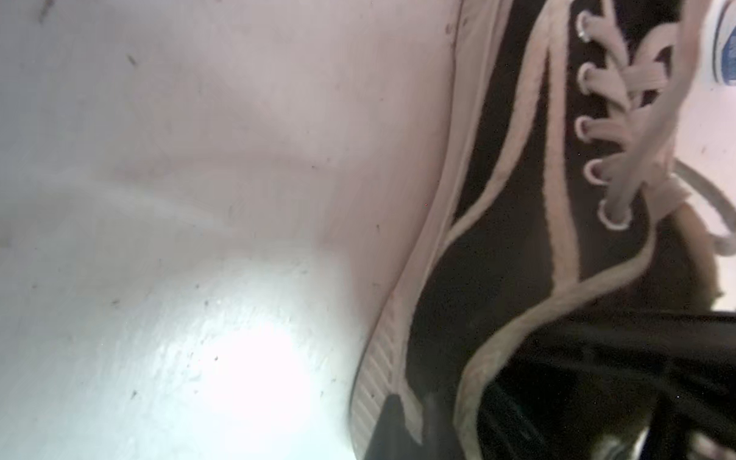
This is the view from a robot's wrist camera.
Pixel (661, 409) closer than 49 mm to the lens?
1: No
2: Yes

1: No

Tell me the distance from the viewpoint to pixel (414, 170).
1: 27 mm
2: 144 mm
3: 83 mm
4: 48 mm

2: 144 mm

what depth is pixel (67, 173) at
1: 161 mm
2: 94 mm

2: 94 mm

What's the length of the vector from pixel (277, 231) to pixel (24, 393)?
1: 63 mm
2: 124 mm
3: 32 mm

1: 63 mm

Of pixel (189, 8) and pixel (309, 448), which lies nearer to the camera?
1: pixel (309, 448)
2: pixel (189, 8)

2: pixel (189, 8)

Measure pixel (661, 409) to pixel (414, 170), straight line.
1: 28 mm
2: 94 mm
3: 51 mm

2: 94 mm

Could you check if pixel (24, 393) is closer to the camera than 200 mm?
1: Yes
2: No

1: Yes

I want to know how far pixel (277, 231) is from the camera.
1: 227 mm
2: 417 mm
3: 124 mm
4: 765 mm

3: 124 mm

